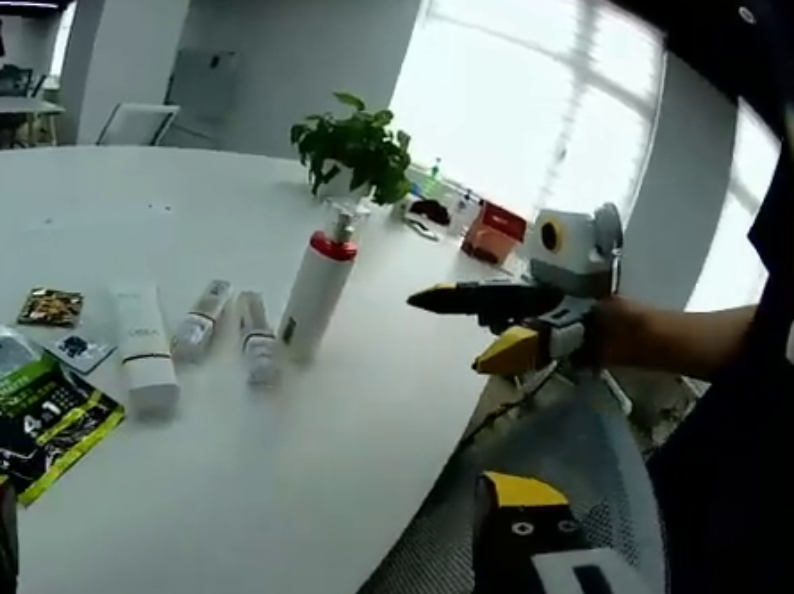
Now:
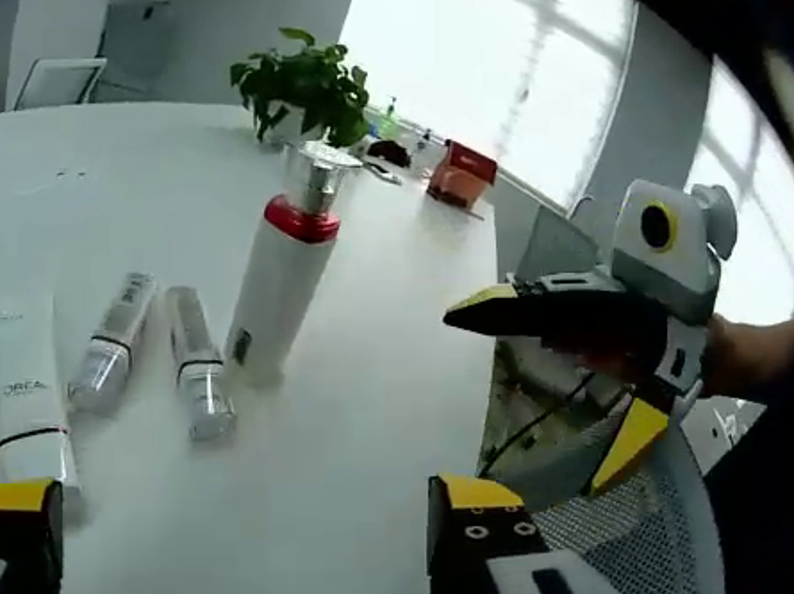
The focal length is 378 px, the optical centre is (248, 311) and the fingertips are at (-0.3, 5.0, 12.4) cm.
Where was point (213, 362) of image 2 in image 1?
[270, 336]
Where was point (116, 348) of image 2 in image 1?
[206, 320]
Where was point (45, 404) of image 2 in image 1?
[159, 343]
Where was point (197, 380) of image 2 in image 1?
[258, 345]
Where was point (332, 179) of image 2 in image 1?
[353, 222]
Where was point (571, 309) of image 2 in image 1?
[496, 296]
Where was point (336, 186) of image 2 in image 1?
[355, 226]
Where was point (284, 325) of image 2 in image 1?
[320, 317]
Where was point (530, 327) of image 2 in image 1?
[468, 308]
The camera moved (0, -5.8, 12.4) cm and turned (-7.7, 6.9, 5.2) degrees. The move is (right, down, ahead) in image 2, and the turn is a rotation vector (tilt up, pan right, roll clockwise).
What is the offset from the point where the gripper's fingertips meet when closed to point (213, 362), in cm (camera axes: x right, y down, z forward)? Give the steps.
Same point in image 1: (270, 336)
Lens distortion: small
Corrected for the turn = (270, 336) rotated by (7.7, -6.9, -5.2) degrees = (224, 285)
Disparity in y = 285 - 362 = -77 px
Pixels from centre = 285 - 311 = -26 px
Depth = (focal length * move down - pixels from centre * move ahead) / disparity = (378 * (-5.8) - (-26) * 12.4) / (-77) = (-2192.4 - (-322.4)) / (-77) = -1870 / (-77) = 24.3 cm
Right of the camera = (x - centre x) * depth / focal length = (213 - 248) * 24.3 / 378 = -2.2 cm
Down from the camera = (y - centre y) * depth / focal length = (362 - 311) * 24.3 / 378 = 3.3 cm
From the fingertips = (right, down, depth) - fingertips = (-2.2, 3.3, 24.3) - (-0.3, 5.0, 12.4) = (-1.9, -1.7, 11.9) cm
Would the fingertips close on that exact spot? no
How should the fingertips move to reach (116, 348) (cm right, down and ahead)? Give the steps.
Same point in image 1: (206, 320)
Lens distortion: small
Corrected for the turn = (206, 320) rotated by (7.7, -6.9, -5.2) degrees = (157, 275)
Disparity in y = 275 - 348 = -73 px
Pixels from centre = 275 - 311 = -36 px
Depth = (focal length * move down - pixels from centre * move ahead) / disparity = (378 * (-5.8) - (-36) * 12.4) / (-73) = (-2192.4 - (-446.4)) / (-73) = -1746 / (-73) = 23.9 cm
Right of the camera: about -8.7 cm
Down from the camera: about 2.4 cm
From the fingertips = (right, down, depth) - fingertips = (-8.7, 2.4, 23.9) - (-0.3, 5.0, 12.4) = (-8.4, -2.6, 11.5) cm
Would the fingertips close on that exact spot? no
